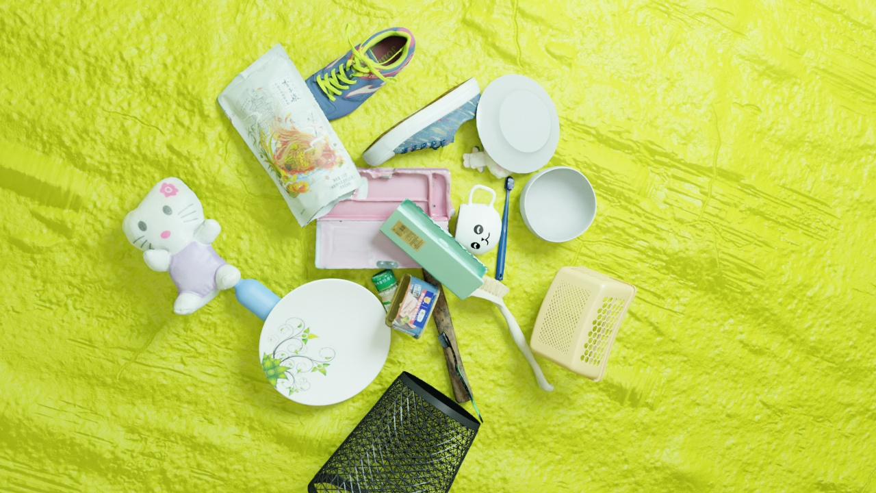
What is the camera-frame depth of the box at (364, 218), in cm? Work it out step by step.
Edges: (318, 219), (451, 218)
Actual span across the line of sight ≈ 22.7 cm
Apparent span = √((451 - 318)² + (219 - 218)²) = 133 px
Focal length ≈ 630 px
Depth = focal length · actual span / apparent span = 630 · 22.7 / 133 = 107.5 cm
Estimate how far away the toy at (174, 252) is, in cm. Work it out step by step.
Edges: (147, 192), (215, 296)
Actual span across the line of sight ≈ 20.1 cm
Apparent span = √((215 - 147)² + (296 - 192)²) = 124 px
Depth = focal length · actual span / apparent span = 630 · 20.1 / 124 = 102.1 cm
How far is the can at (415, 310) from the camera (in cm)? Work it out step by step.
Edges: (423, 280), (400, 331)
Actual span across the line of sight ≈ 9.5 cm
Apparent span = √((423 - 400)² + (331 - 280)²) = 56 px
Depth = focal length · actual span / apparent span = 630 · 9.5 / 56 = 106.9 cm
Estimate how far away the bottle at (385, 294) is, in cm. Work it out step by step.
Edges: (371, 277), (388, 314)
Actual span across the line of sight ≈ 7.2 cm
Apparent span = √((388 - 371)² + (314 - 277)²) = 41 px
Depth = focal length · actual span / apparent span = 630 · 7.2 / 41 = 110.6 cm
